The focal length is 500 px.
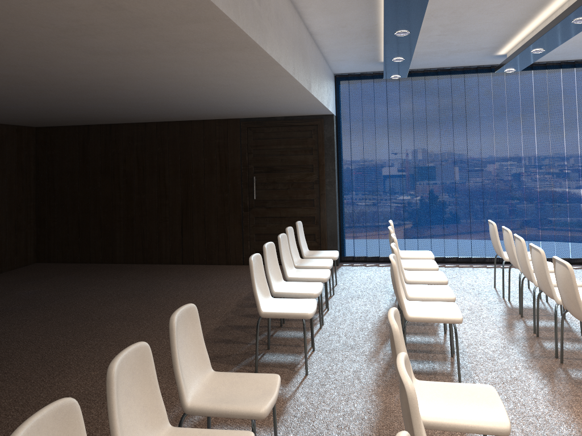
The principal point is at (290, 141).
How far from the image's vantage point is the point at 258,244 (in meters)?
8.29

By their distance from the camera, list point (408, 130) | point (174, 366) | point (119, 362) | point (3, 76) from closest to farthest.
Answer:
point (119, 362) → point (174, 366) → point (3, 76) → point (408, 130)

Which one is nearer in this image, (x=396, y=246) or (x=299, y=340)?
(x=299, y=340)

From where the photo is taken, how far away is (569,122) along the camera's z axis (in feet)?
25.2

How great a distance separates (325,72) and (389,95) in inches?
63.0

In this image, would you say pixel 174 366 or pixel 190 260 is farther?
pixel 190 260

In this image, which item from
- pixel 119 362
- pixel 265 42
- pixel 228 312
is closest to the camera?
pixel 119 362

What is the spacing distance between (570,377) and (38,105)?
6.04 metres

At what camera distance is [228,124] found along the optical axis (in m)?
8.42

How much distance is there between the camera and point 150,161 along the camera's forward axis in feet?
28.4

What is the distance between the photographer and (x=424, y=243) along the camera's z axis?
8006mm

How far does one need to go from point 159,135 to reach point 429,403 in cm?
695

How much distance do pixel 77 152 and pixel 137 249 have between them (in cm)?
206

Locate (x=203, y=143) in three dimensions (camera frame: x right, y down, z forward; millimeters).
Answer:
(-1489, 47, 8503)

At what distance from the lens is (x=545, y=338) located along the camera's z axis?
461 centimetres

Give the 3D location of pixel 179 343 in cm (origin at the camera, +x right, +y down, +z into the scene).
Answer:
(-61, 111, 272)

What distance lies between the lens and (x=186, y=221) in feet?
27.9

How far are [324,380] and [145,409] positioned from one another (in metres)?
1.97

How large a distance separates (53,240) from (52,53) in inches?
262

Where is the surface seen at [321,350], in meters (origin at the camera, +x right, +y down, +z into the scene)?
(0.27, 1.88, 4.47)

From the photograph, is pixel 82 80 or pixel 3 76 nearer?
pixel 3 76

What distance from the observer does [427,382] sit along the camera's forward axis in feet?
8.90

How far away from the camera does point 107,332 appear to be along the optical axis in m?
5.11
